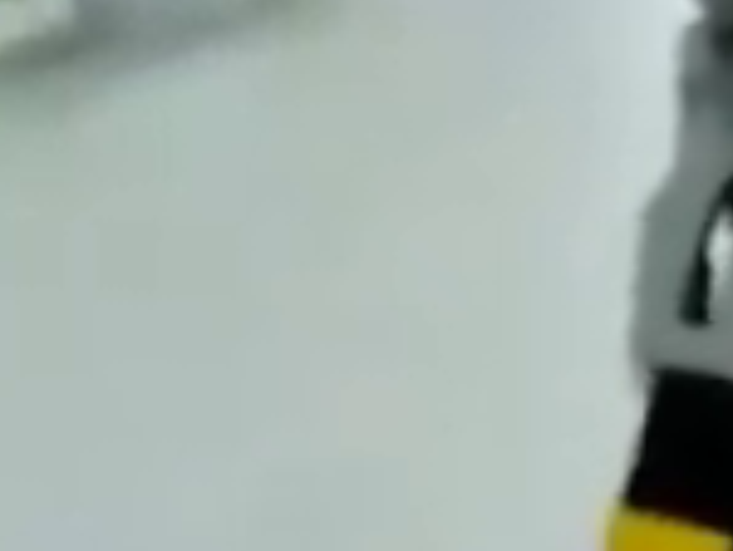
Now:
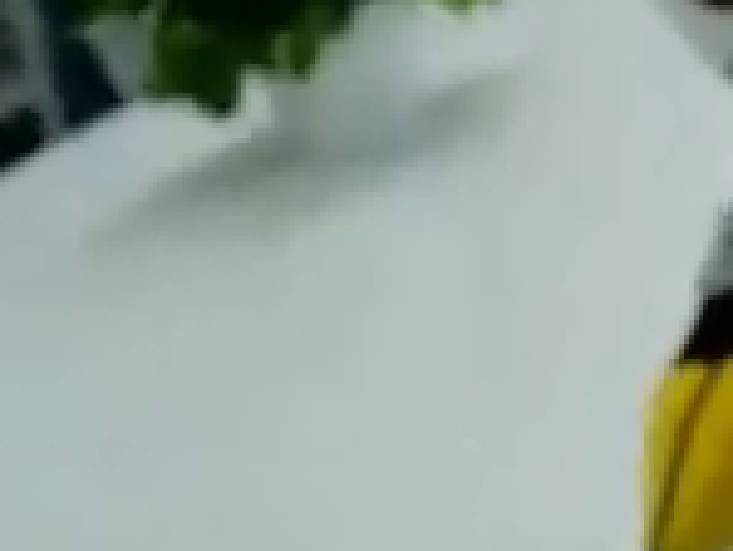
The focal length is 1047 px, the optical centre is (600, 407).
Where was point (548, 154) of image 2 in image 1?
[387, 27]
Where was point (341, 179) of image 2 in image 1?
[145, 57]
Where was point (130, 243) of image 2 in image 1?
out of view
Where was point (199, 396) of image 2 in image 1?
out of view
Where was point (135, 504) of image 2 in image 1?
out of view
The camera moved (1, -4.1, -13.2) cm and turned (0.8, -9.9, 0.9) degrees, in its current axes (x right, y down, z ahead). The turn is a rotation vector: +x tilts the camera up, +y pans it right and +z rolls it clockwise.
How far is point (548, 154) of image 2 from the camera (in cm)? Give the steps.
In image 1: (387, 27)
Lens distortion: too large to triangulate
Depth: about 78.4 cm
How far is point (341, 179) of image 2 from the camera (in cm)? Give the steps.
In image 1: (145, 57)
Lens distortion: too large to triangulate
Depth: about 82.9 cm
